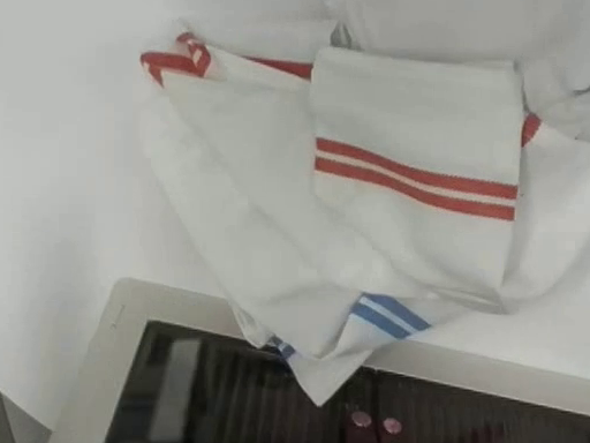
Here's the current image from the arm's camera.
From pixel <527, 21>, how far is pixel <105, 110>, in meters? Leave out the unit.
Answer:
0.309
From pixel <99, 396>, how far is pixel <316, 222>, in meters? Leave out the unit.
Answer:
0.207
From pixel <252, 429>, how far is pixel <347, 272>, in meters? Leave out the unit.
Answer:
0.137
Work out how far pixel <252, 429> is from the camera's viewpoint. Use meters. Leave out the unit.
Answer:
0.622
